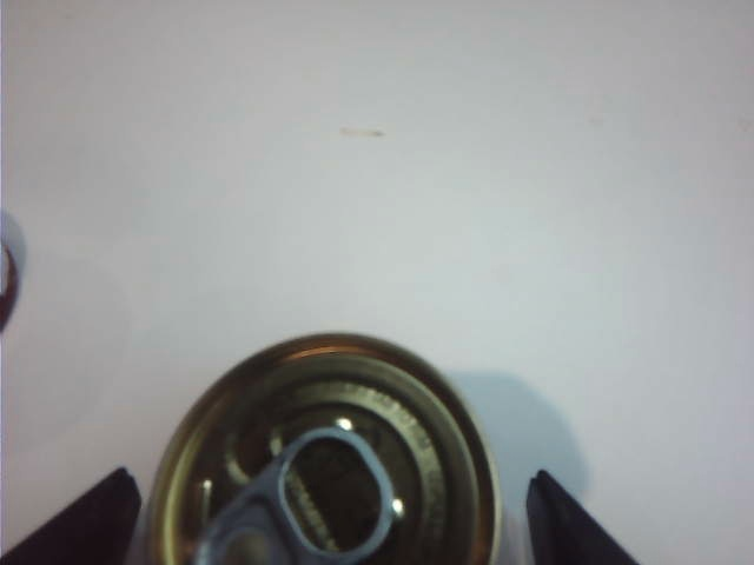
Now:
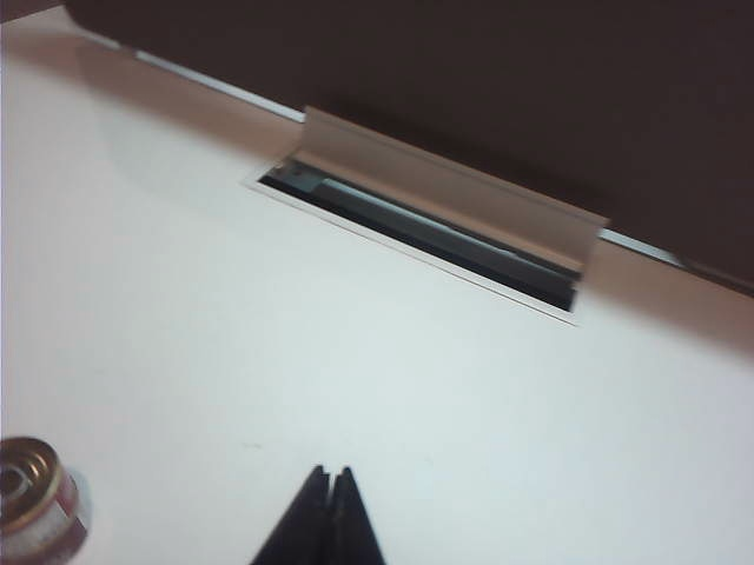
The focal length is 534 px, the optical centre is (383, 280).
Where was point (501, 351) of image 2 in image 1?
out of view
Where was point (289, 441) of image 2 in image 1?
[428, 123]
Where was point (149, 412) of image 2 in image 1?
[137, 82]
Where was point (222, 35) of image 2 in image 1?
out of view
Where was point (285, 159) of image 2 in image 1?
out of view
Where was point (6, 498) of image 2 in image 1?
out of view
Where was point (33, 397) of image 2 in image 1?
out of view
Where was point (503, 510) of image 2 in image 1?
out of view
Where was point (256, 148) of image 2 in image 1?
out of view
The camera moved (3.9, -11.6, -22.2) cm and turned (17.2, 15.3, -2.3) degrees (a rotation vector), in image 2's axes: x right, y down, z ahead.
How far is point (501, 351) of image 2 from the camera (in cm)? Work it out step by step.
In image 1: out of view, so can't triangulate
Depth by eye ≈ 48.5 cm
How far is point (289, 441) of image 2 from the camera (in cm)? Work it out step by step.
In image 1: (428, 123)
Lens distortion: small
Corrected for the turn = (428, 123) rotated by (-17.2, -15.3, 2.3) degrees = (287, 287)
Disparity in y = 287 - 441 = -154 px
Pixels from centre = 287 - 280 = 7 px
Depth = (focal length × move down - pixels from centre × move ahead) / disparity = (534 × (-11.6) - 7 × (-22.2)) / (-154) = (-6194.4 - (-155.4)) / (-154) = -6039 / (-154) = 39.2 cm
